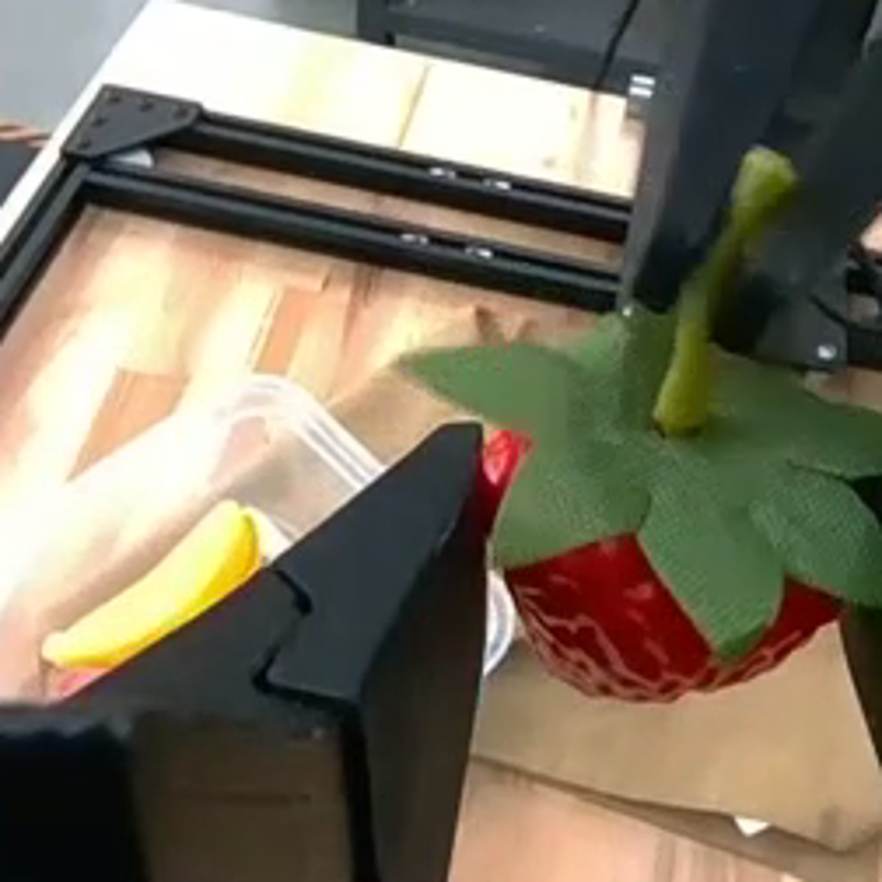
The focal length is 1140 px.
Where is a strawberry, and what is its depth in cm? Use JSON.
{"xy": [656, 565], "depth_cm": 9.2}
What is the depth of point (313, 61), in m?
0.732
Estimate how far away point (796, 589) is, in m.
0.094
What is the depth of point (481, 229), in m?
0.649
